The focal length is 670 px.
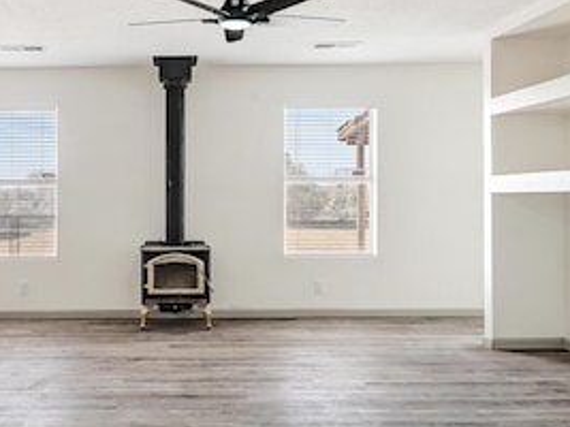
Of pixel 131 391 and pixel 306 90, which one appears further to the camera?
pixel 306 90

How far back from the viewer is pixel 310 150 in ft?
22.7

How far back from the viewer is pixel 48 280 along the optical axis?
6.39 metres

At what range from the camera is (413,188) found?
22.9ft

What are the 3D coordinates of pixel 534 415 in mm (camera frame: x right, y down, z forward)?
(1317, 1099, 3965)

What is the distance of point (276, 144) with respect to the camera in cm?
678

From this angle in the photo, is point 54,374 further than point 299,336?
No

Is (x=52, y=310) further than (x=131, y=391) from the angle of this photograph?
Yes

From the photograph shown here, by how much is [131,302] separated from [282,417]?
3.27 meters

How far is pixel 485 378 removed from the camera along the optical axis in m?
4.71

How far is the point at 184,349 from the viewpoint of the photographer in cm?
533

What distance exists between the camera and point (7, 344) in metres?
5.20

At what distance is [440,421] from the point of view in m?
3.76

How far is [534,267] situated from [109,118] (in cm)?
399

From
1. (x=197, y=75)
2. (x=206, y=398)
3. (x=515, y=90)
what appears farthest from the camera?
(x=197, y=75)

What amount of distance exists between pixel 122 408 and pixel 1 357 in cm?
162

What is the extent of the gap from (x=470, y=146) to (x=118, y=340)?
395 centimetres

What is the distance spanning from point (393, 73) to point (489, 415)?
12.9ft

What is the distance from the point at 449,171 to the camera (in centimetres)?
704

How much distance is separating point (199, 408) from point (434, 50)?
13.3 ft

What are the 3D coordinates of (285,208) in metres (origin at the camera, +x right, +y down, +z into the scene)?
(-0.04, -0.05, 6.80)

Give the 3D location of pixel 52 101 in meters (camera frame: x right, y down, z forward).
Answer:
(-2.33, -1.12, 6.39)

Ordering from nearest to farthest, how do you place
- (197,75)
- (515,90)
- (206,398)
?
1. (206,398)
2. (515,90)
3. (197,75)
